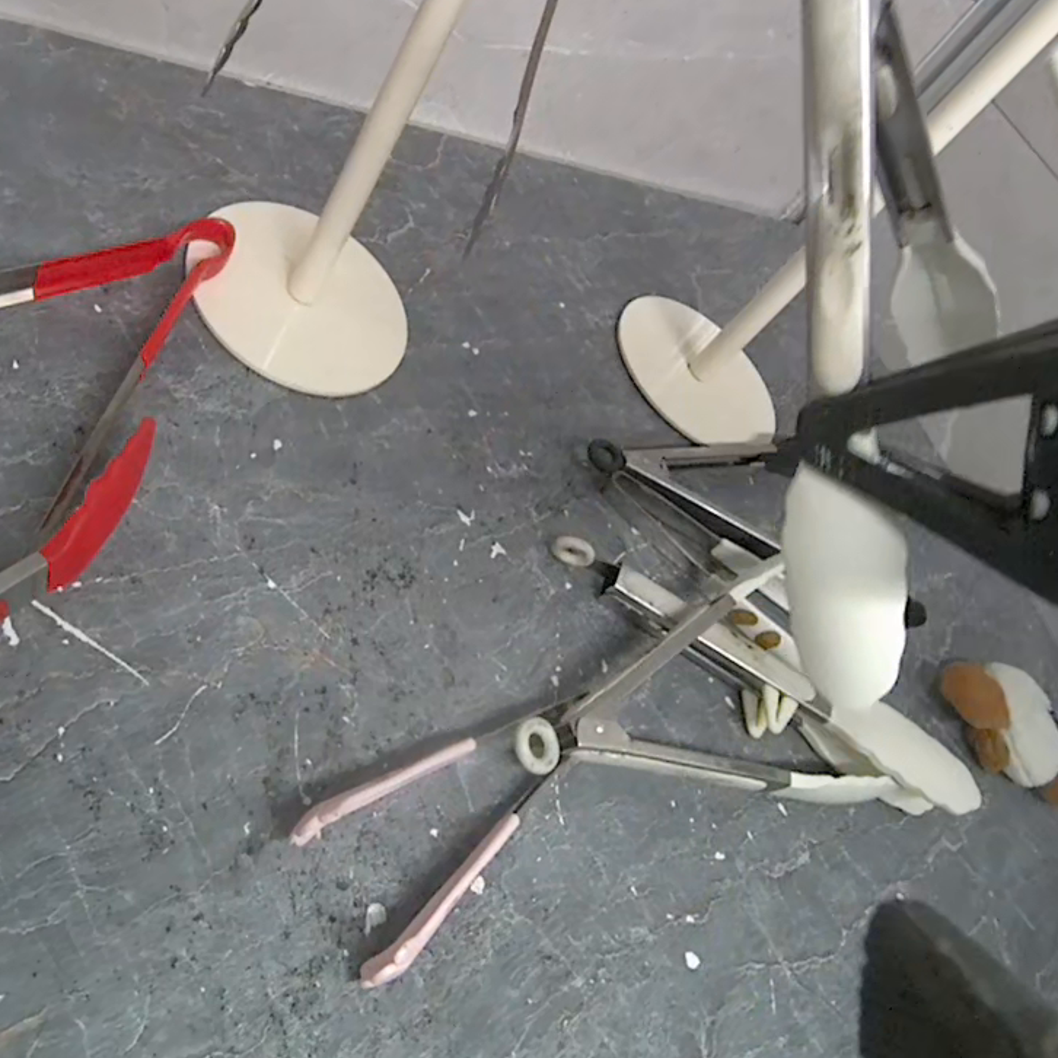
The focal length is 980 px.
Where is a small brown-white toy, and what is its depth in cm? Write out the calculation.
Pixel: (1004, 722)
Edges: (974, 662), (1054, 801)
Apparent size = √((1054 − 974)² + (801 − 662)²) = 160 px
Actual size ≈ 9.5 cm
Distance from the camera = focal length × actual size / apparent size = 980 × 9.5 / 160 = 58.2 cm
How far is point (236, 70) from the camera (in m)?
0.706
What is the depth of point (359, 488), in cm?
51.9
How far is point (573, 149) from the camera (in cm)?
84.3
